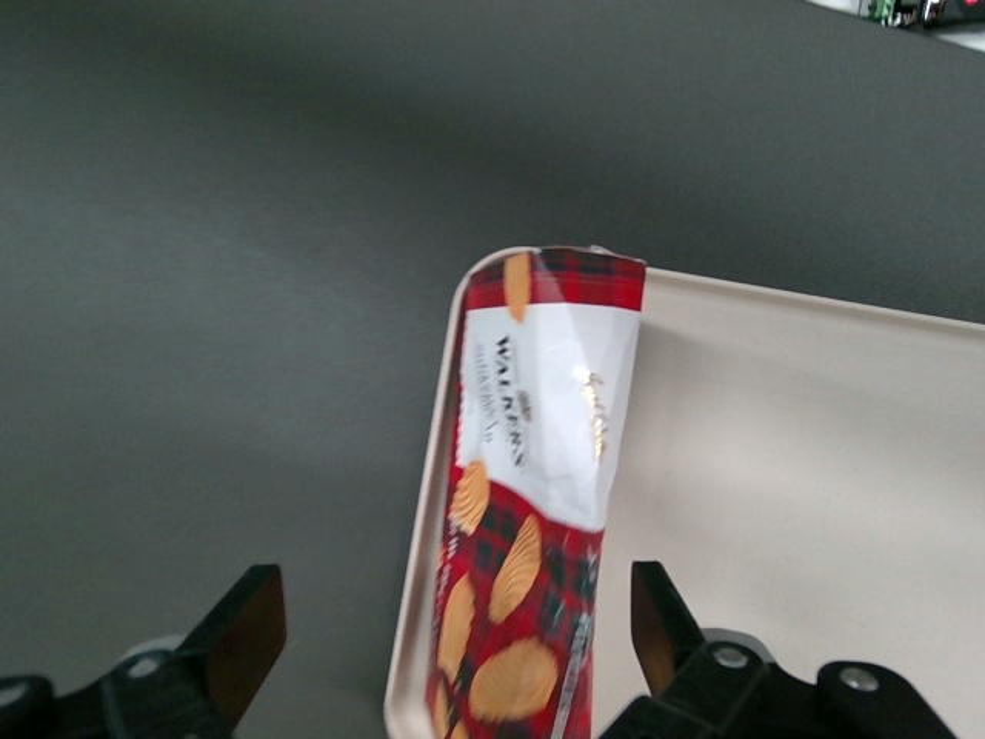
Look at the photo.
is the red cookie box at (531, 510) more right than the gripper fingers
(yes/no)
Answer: Yes.
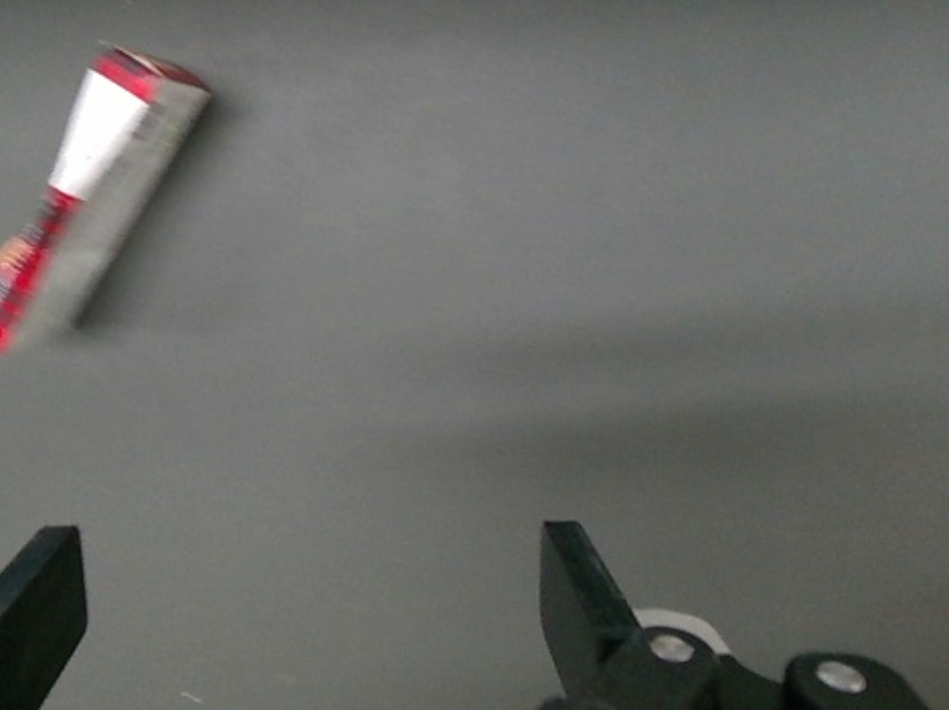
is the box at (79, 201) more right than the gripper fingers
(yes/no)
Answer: No.
